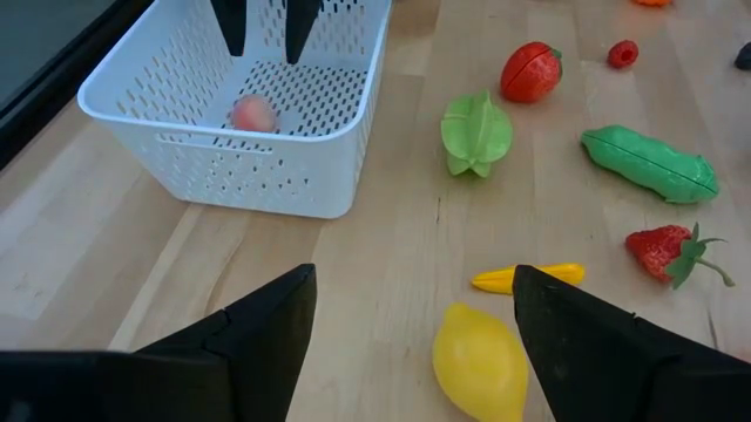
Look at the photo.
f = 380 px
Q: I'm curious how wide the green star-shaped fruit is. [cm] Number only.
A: 4.8
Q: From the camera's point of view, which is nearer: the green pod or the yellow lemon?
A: yellow lemon
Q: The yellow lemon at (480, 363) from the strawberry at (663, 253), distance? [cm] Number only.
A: 13.9
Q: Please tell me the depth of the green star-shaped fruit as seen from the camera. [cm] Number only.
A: 24.8
